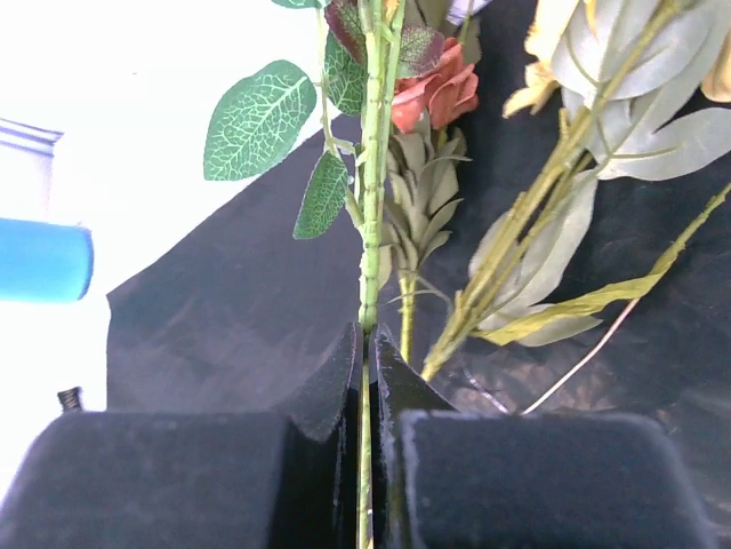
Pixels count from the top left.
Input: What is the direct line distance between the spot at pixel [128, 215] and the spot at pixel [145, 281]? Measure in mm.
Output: 94
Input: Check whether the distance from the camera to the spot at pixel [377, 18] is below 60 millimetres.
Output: no
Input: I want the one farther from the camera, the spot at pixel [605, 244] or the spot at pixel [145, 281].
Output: spot at pixel [145, 281]
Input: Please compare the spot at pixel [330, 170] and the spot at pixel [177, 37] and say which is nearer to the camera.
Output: spot at pixel [330, 170]
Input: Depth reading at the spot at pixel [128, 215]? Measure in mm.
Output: 485
